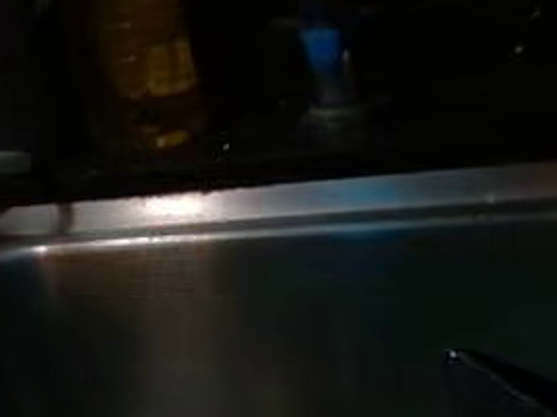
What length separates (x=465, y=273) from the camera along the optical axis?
1.375ft

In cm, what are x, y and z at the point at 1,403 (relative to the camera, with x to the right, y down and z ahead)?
(-17.0, 12.0, 48.4)

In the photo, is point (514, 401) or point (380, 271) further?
point (380, 271)

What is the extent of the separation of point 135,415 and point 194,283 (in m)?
0.10

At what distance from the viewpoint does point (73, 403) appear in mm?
492

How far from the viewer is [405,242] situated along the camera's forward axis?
42.3 cm

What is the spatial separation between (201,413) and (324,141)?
17.1 centimetres

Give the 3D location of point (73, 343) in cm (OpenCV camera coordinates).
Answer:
(-12.2, 8.0, 47.9)

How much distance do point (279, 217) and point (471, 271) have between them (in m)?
0.10

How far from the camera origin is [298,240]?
1.418ft

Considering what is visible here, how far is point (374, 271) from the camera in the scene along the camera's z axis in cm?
42.9

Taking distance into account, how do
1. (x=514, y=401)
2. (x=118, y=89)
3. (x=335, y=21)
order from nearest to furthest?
(x=514, y=401)
(x=335, y=21)
(x=118, y=89)

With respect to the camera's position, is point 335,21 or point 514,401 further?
point 335,21

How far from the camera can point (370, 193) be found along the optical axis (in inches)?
16.94

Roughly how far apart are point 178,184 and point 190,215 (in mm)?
22

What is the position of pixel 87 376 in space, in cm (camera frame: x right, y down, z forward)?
(-11.5, 10.1, 48.5)

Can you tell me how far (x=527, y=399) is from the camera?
92 millimetres

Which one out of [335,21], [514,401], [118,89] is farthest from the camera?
[118,89]

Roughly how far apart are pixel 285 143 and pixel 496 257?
127 millimetres

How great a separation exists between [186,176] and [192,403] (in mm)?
132

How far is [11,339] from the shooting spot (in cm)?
48.0

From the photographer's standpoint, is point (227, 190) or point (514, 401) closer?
point (514, 401)

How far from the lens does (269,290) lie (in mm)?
444
